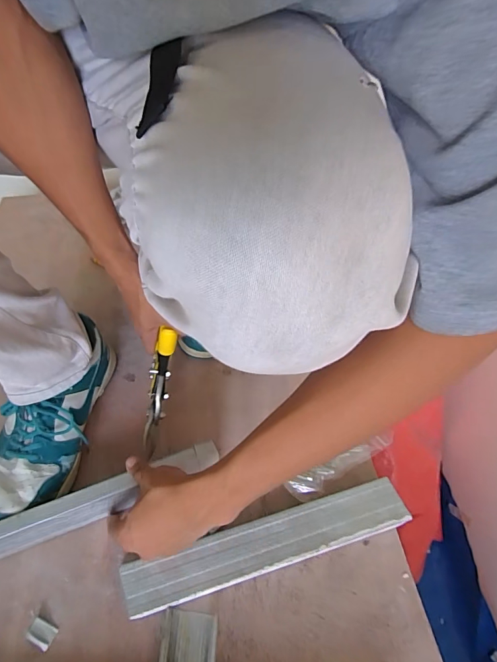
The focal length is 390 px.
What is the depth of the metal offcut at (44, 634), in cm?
38.6
